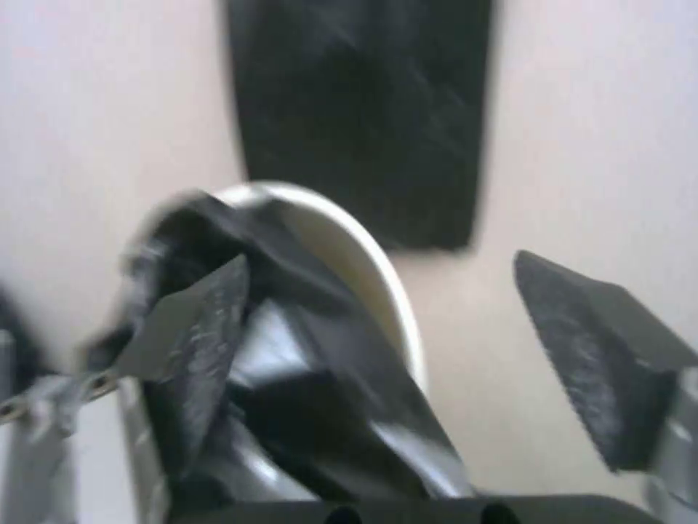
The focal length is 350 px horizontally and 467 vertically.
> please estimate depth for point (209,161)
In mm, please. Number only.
487
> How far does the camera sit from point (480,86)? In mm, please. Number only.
361
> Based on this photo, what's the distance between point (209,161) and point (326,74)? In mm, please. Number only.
205
